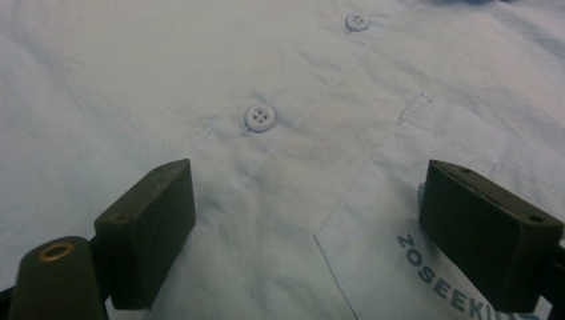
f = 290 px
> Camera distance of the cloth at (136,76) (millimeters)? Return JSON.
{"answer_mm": 155}
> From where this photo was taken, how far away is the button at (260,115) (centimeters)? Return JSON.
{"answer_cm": 14.2}
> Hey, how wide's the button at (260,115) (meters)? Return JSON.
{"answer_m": 0.014}
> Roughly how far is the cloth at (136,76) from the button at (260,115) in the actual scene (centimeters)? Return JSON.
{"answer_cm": 7.3}
